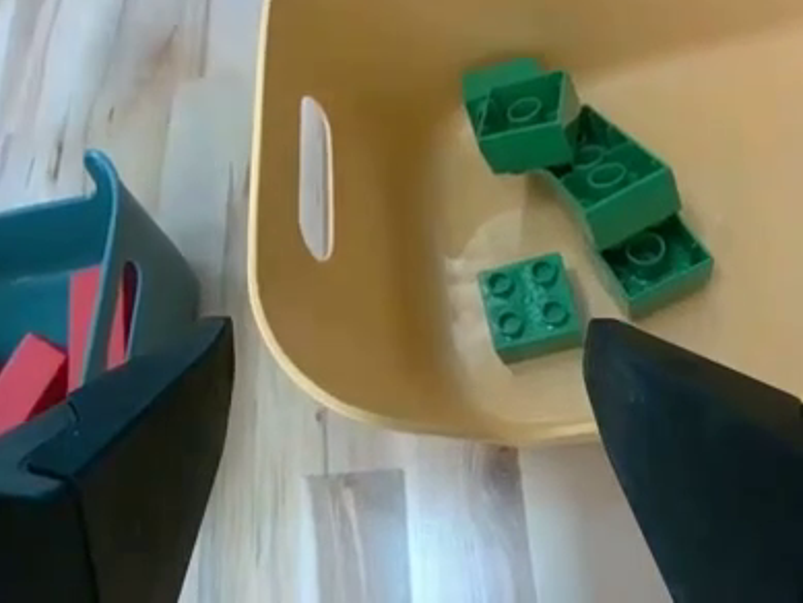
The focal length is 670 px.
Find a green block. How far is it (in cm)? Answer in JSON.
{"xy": [533, 314], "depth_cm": 24.7}
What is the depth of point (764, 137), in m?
0.260
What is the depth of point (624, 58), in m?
0.289
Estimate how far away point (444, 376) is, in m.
0.261
